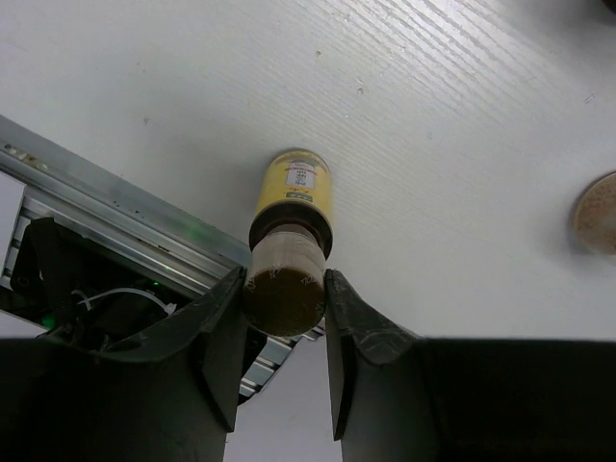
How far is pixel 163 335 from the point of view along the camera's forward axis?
3.21 inches

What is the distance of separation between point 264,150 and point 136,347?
19.6cm

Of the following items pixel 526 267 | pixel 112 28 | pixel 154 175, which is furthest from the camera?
pixel 526 267

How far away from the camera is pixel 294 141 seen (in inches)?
9.78

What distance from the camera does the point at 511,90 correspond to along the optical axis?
0.23 meters

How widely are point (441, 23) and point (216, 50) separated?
0.13 metres

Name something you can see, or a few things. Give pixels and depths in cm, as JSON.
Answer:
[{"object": "slim brown-and-yellow bottle", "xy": [294, 192], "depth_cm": 17.4}]

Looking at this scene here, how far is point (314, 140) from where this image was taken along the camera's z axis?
24.8 cm

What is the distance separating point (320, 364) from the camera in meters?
0.32

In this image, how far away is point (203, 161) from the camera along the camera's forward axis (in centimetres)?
25.5

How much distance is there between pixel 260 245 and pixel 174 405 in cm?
8.3

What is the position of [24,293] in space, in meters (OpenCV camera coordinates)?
(-0.219, 0.046, 0.296)

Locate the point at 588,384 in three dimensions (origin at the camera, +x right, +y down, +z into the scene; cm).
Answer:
(2.4, 1.2, 3.1)

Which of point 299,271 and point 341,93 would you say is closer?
point 299,271

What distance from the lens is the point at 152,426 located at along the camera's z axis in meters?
0.06

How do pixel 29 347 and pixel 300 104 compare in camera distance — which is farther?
pixel 300 104

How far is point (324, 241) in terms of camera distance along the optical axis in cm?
16.7

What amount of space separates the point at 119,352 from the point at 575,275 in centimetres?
32.4
